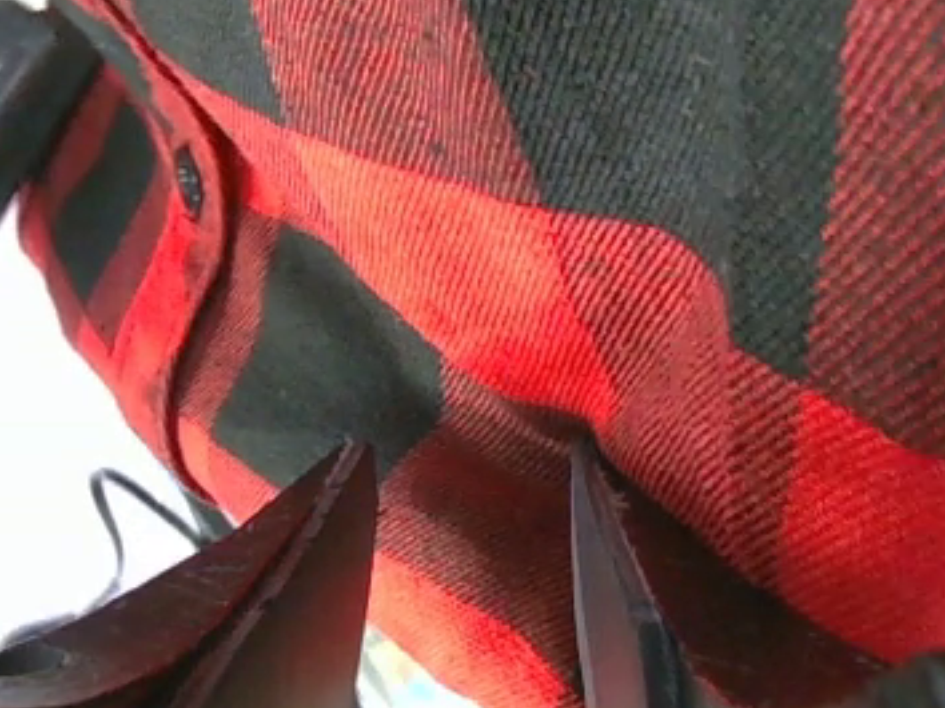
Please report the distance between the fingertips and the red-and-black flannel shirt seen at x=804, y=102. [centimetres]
8.5 cm
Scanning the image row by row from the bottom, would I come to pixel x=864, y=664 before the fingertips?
yes
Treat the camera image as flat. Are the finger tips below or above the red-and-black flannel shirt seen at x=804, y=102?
below
